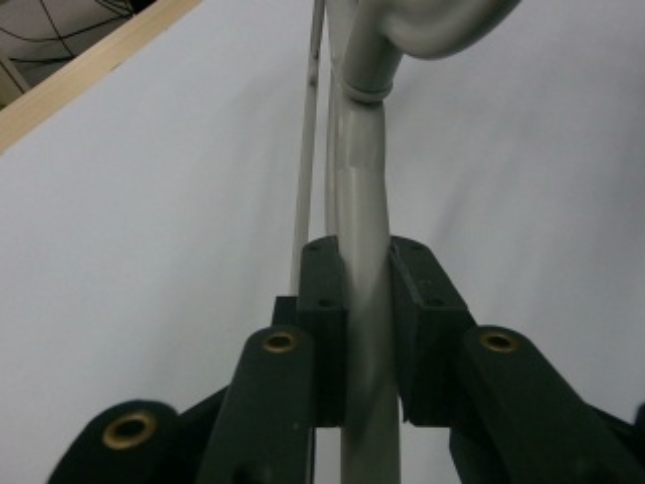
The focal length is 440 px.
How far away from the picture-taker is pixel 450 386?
0.250 ft

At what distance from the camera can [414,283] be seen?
85 millimetres

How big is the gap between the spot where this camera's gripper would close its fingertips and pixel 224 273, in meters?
0.163

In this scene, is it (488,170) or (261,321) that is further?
(488,170)

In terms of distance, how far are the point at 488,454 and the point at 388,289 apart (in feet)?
0.134

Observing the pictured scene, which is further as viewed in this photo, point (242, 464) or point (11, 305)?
point (11, 305)

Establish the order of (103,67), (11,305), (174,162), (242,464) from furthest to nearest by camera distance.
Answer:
(103,67), (174,162), (11,305), (242,464)

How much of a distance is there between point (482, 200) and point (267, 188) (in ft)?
0.460

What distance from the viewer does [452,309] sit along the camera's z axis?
0.076 m

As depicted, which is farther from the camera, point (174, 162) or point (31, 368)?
point (174, 162)

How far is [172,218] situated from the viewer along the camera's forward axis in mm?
291

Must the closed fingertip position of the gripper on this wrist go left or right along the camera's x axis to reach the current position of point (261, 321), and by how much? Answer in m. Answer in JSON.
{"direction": "left", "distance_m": 0.044}

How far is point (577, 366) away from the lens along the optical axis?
8.19 inches

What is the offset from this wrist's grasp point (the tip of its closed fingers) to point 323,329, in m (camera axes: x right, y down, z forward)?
(-0.010, 0.008, -0.037)

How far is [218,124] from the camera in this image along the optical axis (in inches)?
13.52

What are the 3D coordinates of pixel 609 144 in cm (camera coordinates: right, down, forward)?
(19.1, -6.5, 28.6)

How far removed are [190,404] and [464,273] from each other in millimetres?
160

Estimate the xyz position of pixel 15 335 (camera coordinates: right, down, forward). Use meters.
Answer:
(-0.177, 0.054, 0.252)

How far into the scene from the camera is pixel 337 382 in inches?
3.05

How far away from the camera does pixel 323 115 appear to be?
335 mm

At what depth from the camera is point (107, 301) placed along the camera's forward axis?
25.8cm

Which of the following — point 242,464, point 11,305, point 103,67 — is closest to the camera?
point 242,464

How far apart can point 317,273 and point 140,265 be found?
0.699 ft

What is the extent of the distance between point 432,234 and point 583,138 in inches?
5.24

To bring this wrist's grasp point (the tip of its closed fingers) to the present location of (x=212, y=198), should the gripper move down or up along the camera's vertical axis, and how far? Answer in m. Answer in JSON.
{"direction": "up", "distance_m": 0.037}

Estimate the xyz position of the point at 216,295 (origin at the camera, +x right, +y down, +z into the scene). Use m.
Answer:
(-0.061, 0.031, 0.253)

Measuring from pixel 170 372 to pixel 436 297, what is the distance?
0.189m
